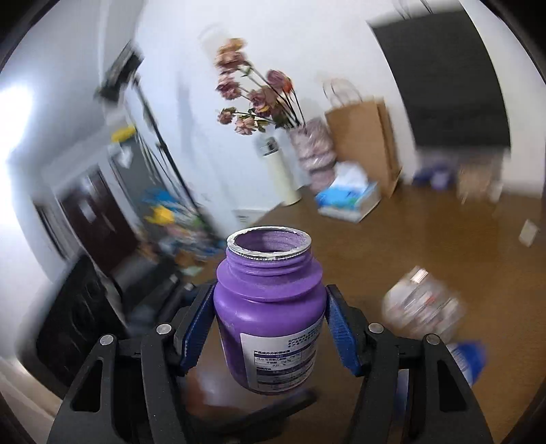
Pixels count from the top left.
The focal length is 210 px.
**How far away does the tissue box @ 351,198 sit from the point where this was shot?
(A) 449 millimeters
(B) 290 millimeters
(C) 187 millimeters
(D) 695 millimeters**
A

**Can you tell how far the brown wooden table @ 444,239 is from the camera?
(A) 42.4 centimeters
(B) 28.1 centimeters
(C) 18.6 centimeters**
B

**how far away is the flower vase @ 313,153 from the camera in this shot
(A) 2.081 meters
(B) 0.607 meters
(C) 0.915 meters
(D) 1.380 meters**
B

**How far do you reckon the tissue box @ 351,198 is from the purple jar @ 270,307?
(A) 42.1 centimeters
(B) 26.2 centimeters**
A

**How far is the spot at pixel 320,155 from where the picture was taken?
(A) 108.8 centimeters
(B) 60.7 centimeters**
B

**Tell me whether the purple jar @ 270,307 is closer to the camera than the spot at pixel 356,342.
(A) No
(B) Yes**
A

